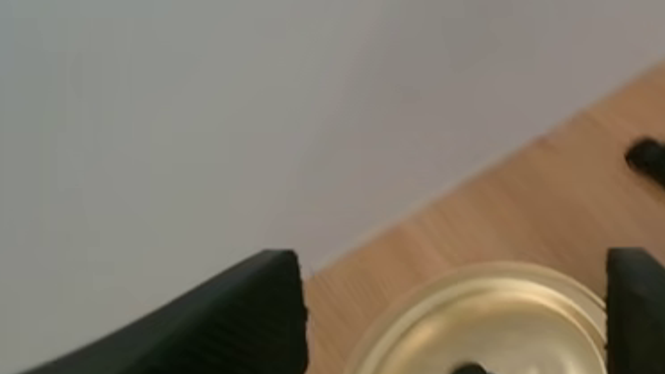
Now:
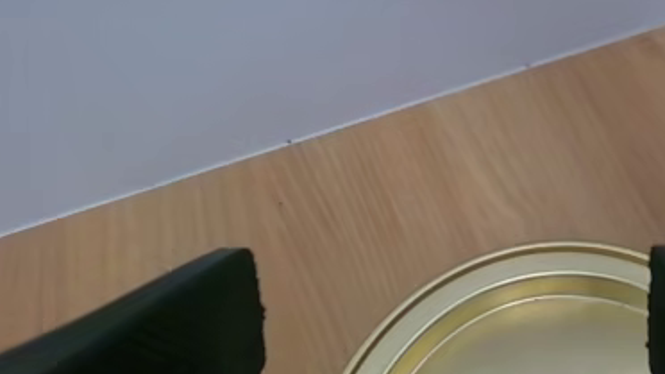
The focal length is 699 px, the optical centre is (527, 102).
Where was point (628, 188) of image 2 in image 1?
[538, 243]
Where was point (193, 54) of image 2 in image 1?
[233, 220]
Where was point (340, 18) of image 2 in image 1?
[320, 177]
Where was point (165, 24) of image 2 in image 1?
[213, 205]
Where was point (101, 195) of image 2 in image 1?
hidden
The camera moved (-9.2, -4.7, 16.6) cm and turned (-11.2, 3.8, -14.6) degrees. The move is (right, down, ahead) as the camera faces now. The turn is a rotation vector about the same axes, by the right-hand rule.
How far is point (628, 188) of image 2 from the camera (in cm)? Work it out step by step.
In image 1: (538, 243)
Lens distortion: small
Corrected for the turn = (538, 243) rotated by (11.2, -3.8, 14.6) degrees = (474, 98)
Disparity in x = 474 - 628 = -154 px
Pixels from centre = 474 - 527 = -53 px
Depth = (focal length · move right - pixels from centre · move ahead) / disparity = (699 · (-9.2) - (-53) · 16.6) / (-154) = (-6430.8 - (-879.8)) / (-154) = -5551 / (-154) = 36.0 cm
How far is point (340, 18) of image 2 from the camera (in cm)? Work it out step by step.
In image 1: (320, 177)
Lens distortion: small
Corrected for the turn = (320, 177) rotated by (11.2, -3.8, 14.6) degrees = (272, -21)
Disparity in x = 272 - 340 = -68 px
Pixels from centre = 272 - 527 = -255 px
Depth = (focal length · move right - pixels from centre · move ahead) / disparity = (699 · (-9.2) - (-255) · 16.6) / (-68) = (-6430.8 - (-4233)) / (-68) = -2197.8 / (-68) = 32.3 cm
